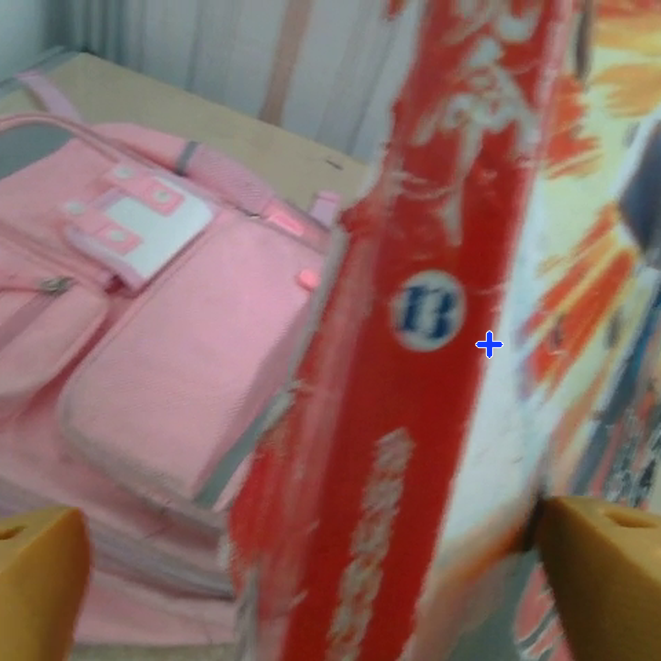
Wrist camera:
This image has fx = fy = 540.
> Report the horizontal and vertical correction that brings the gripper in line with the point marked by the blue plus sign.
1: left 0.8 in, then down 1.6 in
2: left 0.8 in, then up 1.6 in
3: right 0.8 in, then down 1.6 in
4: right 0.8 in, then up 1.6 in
4
